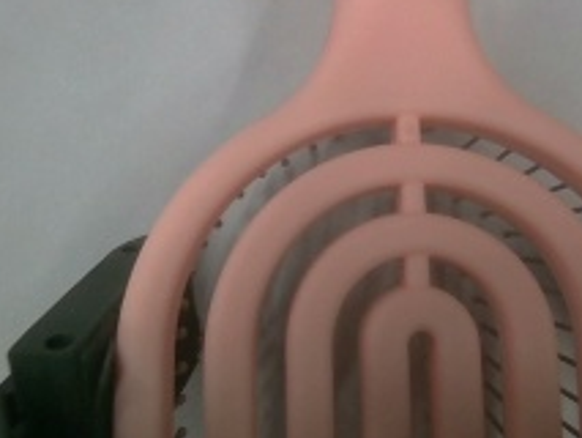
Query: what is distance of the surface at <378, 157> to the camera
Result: I'd say 70 mm.
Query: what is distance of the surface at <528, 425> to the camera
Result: I'd say 62 mm.
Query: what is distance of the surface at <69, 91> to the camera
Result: I'd say 109 mm.
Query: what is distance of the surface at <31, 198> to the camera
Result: I'd say 108 mm.
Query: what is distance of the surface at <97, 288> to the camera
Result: I'd say 79 mm.
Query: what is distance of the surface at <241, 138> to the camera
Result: I'd say 75 mm.
